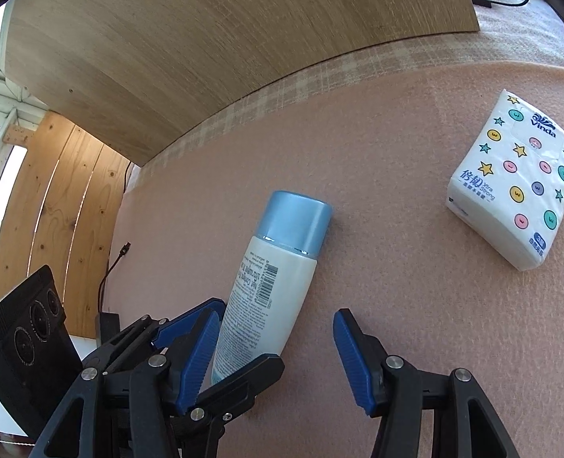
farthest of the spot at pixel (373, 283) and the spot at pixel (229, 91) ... spot at pixel (229, 91)
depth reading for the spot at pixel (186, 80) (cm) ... 22.9
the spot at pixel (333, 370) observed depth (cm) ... 11.4
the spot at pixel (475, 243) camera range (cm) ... 9.0
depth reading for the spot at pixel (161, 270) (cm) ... 25.3
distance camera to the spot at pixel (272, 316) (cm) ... 11.8
